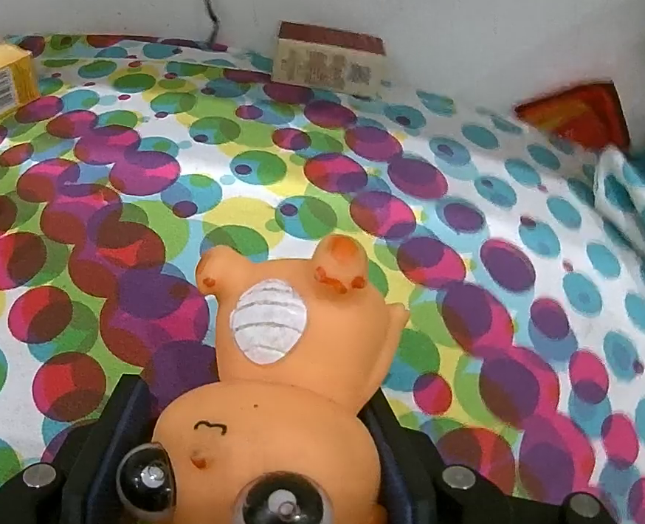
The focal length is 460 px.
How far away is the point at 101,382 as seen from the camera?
0.125 meters

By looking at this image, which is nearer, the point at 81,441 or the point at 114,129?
the point at 81,441

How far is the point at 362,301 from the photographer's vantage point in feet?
0.312

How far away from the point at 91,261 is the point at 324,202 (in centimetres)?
9.9

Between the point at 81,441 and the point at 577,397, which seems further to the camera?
the point at 577,397

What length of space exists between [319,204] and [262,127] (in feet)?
0.204

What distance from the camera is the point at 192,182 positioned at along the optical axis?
189mm

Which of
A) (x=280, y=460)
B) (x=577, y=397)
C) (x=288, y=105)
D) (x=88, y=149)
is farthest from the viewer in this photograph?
(x=288, y=105)

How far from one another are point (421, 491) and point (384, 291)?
0.097 metres

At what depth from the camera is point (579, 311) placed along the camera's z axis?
180 millimetres

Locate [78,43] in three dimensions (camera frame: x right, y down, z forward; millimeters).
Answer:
(-168, -160, 266)

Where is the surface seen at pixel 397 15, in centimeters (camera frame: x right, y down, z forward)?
(5.2, -15.4, 25.6)

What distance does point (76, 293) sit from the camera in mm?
143

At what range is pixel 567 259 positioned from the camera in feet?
0.659

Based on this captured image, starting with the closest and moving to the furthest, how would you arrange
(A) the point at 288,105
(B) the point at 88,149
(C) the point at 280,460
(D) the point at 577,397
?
1. (C) the point at 280,460
2. (D) the point at 577,397
3. (B) the point at 88,149
4. (A) the point at 288,105

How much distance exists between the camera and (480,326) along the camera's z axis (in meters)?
0.165

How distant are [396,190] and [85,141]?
15.3 cm

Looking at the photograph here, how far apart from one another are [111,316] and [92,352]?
15mm

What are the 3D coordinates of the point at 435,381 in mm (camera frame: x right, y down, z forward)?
(39, 39, 147)

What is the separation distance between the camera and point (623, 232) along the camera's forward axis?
0.221 m

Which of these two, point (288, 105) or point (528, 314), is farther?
point (288, 105)

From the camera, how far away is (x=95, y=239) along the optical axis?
0.160 m

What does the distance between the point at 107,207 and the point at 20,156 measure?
6.7 cm
